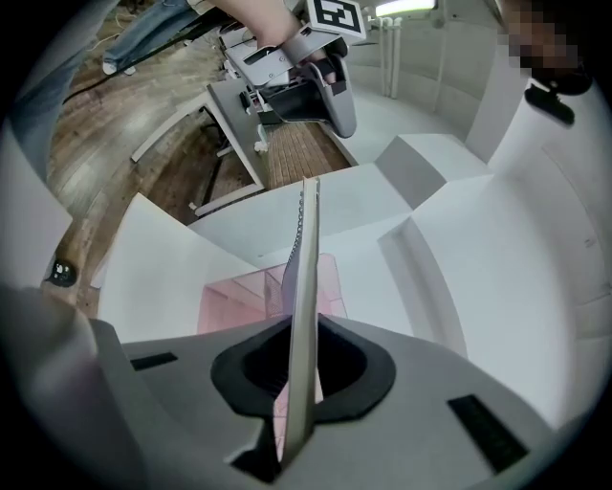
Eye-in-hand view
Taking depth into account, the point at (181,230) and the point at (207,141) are 203.5 cm apart.
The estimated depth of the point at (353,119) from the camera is 15.2 cm.
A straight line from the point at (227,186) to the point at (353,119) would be 149.8 cm long.
